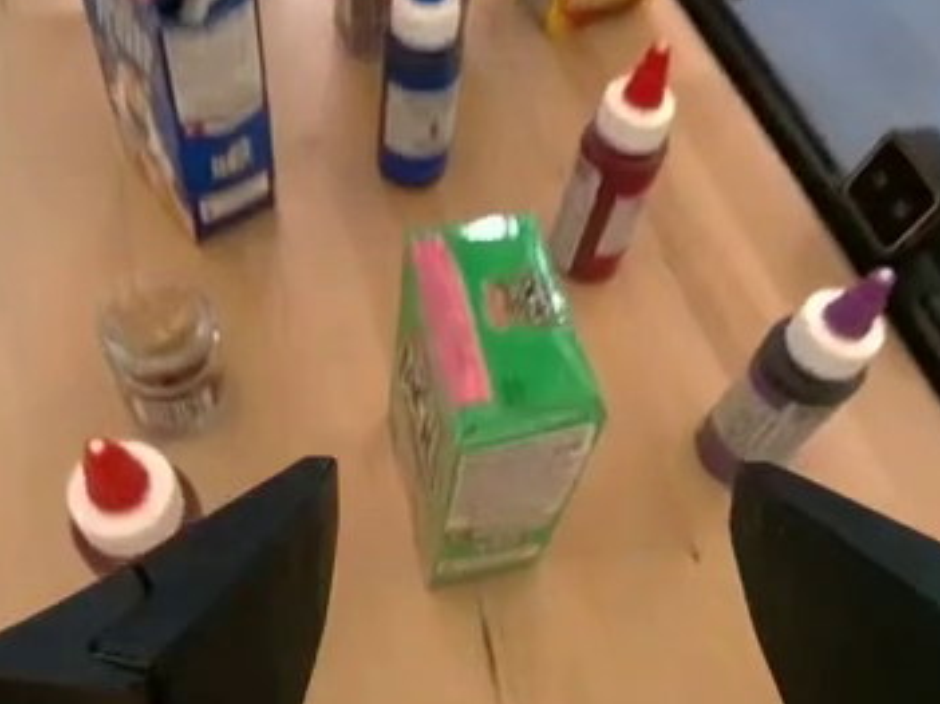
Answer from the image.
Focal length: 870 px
Q1. Sweeping your eyes across from the right edge, would the red-capped bottle at (x=124, y=499) be seen before or after the midpoint?
Options: before | after
A1. after

Q2. After exchanging the two side halves of this picture, would the left half contain the violet bottle at (x=794, y=378)?
Options: yes | no
A2. yes

Q3. To approach the blue-and-white box at (x=178, y=57), should a gripper at the image's centre head left or right in the picture?
Options: right | left
A3. left

Q4. Which side of the image, left or right, is farther from the blue-and-white box at (x=178, y=57)?
Options: left | right
A4. right

Q5. To tow the red colour bottle at (x=617, y=164) closer to the centre of the photo, which side of it should the rope be tied to, right or left?
Options: right | left
A5. left

Q6. For a person standing opposite the camera and facing it, which side of the violet bottle at (x=794, y=378) is the red colour bottle at (x=617, y=164) on from their point of view, left or right?
Options: right | left
A6. right

